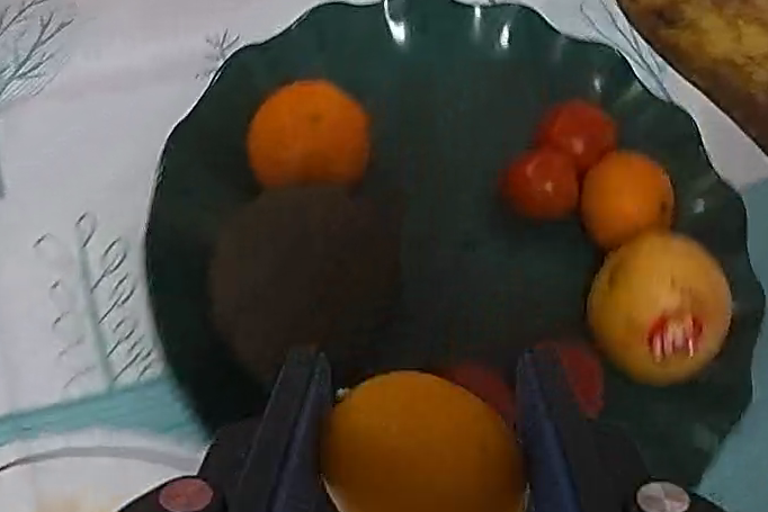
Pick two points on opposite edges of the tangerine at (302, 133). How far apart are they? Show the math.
Actual span ~ 4.5 cm
Opposite edges: (245, 137), (369, 129)
Span in the image = sqrt((369 - 245)**2 + (137 - 129)**2) = 124 px
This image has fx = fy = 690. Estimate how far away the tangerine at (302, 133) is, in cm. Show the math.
Depth = focal length * actual span / span in the image = 690 * 4.5 / 124 = 25.0 cm
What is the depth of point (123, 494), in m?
0.203
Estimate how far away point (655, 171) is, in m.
0.265
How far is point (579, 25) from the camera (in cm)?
35.5
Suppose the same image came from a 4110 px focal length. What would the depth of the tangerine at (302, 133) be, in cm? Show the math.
Depth = focal length * actual span / span in the image = 4110 * 4.5 / 124 = 149.2 cm
